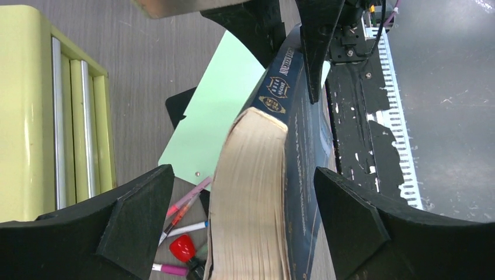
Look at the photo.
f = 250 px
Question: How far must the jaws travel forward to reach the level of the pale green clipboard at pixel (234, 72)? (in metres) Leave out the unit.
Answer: 0.330

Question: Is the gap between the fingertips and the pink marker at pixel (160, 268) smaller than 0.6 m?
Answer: yes

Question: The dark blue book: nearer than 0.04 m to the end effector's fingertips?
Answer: no

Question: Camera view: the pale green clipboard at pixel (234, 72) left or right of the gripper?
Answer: left

